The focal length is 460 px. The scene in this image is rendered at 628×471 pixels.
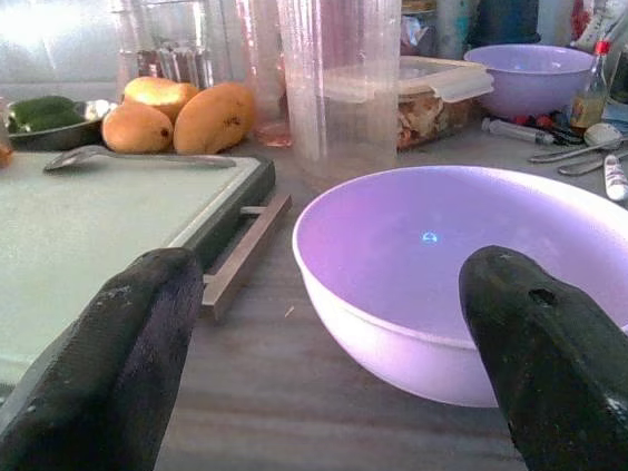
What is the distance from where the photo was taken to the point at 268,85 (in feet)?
1.639

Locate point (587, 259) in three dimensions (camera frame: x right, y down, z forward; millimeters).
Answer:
(120, 11, 201)

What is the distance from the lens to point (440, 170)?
25.3cm

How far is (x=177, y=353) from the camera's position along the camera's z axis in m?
0.084

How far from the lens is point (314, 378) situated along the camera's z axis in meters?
0.211

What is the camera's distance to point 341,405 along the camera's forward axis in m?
0.196

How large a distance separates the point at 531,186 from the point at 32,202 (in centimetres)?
36.8

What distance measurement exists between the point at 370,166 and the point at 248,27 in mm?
214

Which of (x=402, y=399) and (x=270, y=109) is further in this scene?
(x=270, y=109)

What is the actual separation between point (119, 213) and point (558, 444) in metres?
0.331

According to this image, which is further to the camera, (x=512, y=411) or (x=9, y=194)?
(x=9, y=194)

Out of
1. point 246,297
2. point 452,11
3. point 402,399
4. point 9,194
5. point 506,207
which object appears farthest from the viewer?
point 452,11

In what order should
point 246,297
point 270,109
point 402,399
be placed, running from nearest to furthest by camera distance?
1. point 402,399
2. point 246,297
3. point 270,109

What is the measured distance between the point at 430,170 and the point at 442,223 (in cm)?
3.0

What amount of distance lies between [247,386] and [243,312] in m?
0.055

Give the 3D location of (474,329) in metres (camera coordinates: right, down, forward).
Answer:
(0.033, 0.019, 0.093)

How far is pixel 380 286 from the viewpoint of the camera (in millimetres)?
237

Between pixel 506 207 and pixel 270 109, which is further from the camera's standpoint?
pixel 270 109

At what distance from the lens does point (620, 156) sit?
41.6 centimetres

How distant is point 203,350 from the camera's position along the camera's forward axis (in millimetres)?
231

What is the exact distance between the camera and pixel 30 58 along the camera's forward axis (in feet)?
2.908

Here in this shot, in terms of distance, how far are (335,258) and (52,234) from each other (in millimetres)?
214

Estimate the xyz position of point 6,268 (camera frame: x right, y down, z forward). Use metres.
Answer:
(-0.190, 0.021, 0.275)
